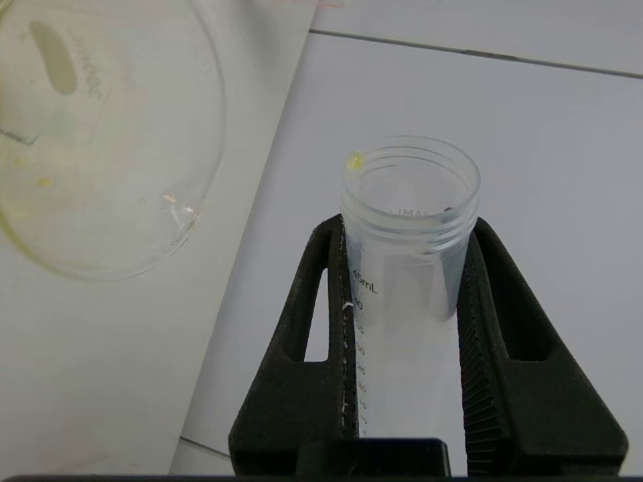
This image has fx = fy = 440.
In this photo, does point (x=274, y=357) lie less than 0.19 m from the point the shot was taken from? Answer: Yes
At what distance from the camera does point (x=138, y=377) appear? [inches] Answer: About 12.1 in
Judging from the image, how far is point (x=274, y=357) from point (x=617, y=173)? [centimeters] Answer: About 34.0 cm
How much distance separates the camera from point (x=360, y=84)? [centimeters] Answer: About 40.5 cm
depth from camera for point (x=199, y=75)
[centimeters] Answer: About 29.5 cm
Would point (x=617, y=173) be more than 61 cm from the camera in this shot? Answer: No
